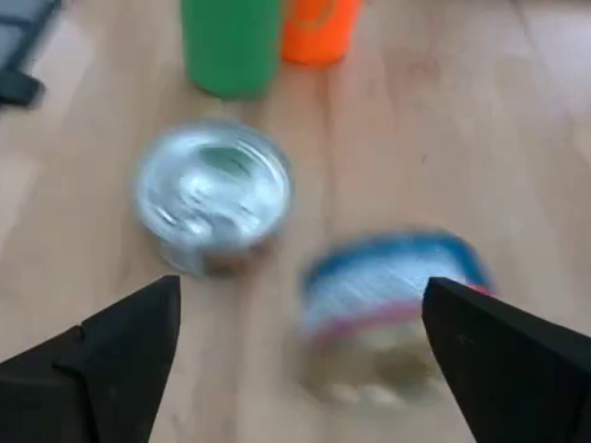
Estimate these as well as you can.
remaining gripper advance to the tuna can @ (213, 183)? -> Around 10.3 cm to go.
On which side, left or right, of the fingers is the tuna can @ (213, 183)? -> Left, that's it.
